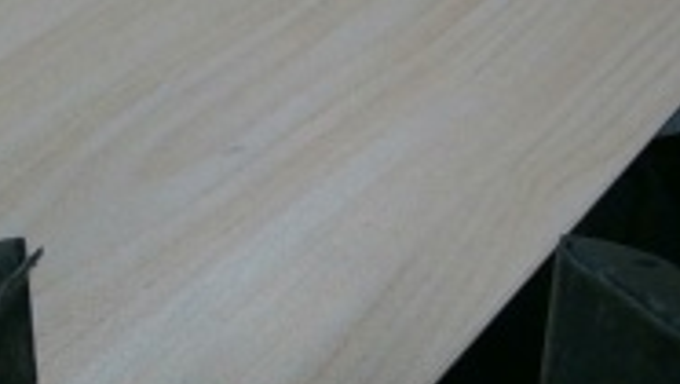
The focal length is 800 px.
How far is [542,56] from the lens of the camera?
191 millimetres

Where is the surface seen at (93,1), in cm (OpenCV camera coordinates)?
(-5.7, -4.4, 17.8)

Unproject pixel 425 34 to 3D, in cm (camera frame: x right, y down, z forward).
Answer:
(1.9, -3.6, 18.9)

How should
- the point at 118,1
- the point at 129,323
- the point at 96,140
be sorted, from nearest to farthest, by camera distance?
the point at 129,323 → the point at 96,140 → the point at 118,1

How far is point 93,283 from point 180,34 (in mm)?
64

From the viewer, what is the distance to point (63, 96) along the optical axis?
162 mm

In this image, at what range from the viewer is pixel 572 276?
0.324ft

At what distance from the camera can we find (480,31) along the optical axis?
0.633ft

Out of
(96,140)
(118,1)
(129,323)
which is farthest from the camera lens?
(118,1)

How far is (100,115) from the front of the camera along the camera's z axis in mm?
160

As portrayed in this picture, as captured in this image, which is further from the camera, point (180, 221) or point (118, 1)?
point (118, 1)

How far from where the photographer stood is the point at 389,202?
0.529 ft

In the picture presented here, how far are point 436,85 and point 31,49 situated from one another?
0.293 feet

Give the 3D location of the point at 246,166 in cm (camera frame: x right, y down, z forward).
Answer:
(-1.9, -0.5, 16.0)

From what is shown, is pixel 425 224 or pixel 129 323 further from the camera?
pixel 425 224

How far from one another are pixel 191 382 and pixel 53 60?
0.08m

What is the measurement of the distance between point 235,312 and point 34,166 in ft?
0.17

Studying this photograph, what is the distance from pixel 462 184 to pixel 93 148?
75 millimetres

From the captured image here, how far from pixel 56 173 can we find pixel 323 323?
6.0 cm

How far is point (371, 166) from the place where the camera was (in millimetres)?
165

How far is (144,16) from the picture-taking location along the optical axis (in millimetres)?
178

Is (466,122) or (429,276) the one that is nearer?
(429,276)

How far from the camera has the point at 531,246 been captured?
161 mm
